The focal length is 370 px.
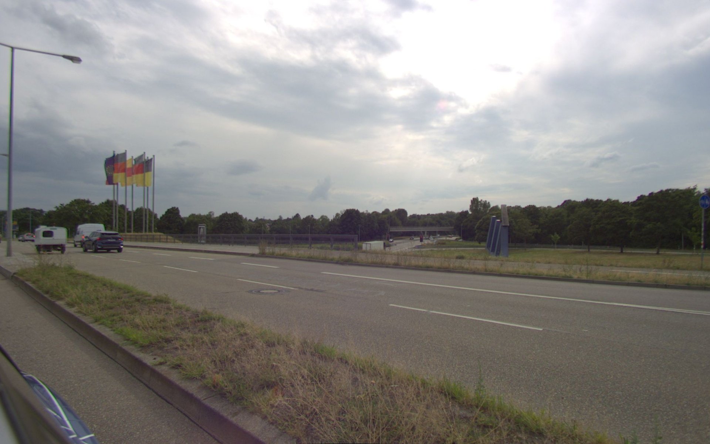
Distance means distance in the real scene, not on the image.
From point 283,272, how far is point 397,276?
4858 mm

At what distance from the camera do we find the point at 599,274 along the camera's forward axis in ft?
45.3

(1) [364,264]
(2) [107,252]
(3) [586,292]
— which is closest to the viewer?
(3) [586,292]

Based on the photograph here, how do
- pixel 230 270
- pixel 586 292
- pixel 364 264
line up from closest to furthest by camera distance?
pixel 586 292
pixel 230 270
pixel 364 264

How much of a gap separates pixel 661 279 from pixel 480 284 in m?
6.56

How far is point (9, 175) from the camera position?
58.9 feet

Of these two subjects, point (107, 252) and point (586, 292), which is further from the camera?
point (107, 252)

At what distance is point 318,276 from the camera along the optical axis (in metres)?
13.8

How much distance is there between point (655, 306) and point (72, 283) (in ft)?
43.3

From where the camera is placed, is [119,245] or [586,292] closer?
[586,292]

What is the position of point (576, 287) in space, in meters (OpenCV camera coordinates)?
(7.08, 2.02, 11.52)

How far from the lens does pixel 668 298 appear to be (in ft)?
31.1

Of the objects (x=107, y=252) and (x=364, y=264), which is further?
(x=107, y=252)

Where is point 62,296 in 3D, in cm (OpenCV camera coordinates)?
(-548, 140, 703)

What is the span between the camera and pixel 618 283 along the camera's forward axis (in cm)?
1243

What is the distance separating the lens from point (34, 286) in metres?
8.55

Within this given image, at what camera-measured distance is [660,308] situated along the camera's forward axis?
779 cm

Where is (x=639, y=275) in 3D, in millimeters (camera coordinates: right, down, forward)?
(10422, 1927, 13266)

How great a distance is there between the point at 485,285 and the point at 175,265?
13.7 m

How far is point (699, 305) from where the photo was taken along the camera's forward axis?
27.5 ft

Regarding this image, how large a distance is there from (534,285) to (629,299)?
284cm

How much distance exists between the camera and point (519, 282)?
12.8 m

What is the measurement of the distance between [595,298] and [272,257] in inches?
681
